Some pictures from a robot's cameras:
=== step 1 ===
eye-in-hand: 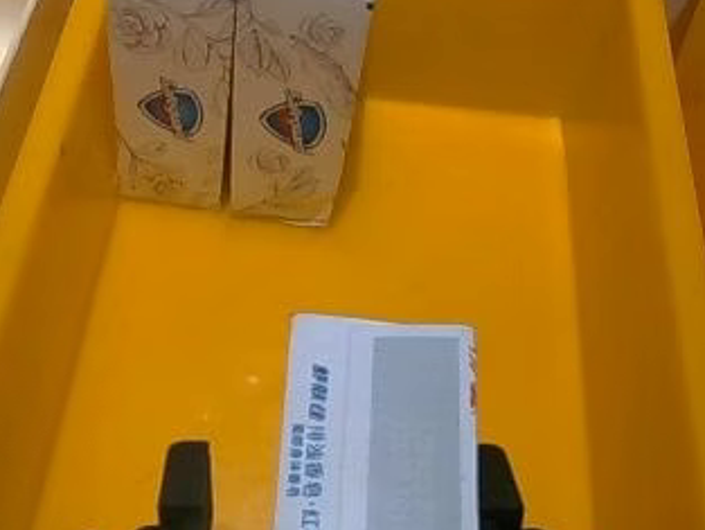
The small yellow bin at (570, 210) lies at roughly 32.2 cm from the camera.
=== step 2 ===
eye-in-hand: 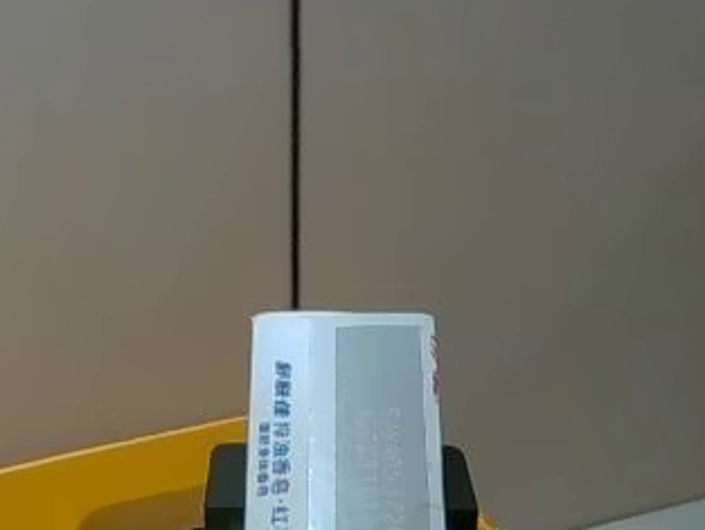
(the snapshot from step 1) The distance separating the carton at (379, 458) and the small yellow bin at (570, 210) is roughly 19.0 cm.
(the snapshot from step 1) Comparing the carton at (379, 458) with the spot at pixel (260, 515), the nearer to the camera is the carton at (379, 458).
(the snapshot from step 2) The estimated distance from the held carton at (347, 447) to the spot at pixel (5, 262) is 20.9 cm.
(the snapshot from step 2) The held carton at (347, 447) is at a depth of 15.3 cm.
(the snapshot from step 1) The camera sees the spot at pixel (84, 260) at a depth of 26.7 cm.
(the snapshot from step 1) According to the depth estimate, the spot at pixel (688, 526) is 19.9 cm from the camera.
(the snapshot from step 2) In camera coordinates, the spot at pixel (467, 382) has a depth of 42.7 cm.
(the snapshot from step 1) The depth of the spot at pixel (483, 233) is 31.6 cm.
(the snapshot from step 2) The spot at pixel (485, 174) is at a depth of 37.9 cm.
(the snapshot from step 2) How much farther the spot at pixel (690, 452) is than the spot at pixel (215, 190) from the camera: 17.7 cm.
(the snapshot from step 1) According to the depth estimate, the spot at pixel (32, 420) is 23.1 cm from the camera.
